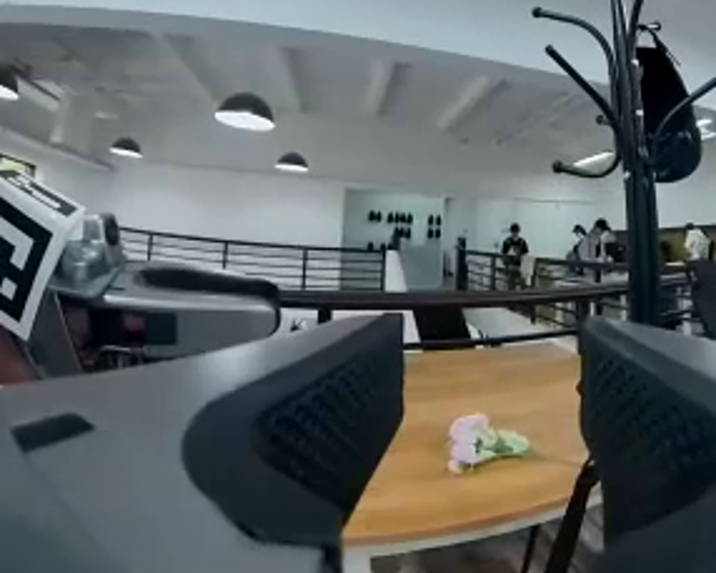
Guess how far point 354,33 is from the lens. About 61 inches
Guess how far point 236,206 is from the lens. About 266 inches
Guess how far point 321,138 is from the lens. About 246 inches
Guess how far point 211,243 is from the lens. About 268 inches
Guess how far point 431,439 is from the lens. About 38 inches
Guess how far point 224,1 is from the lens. About 60 inches
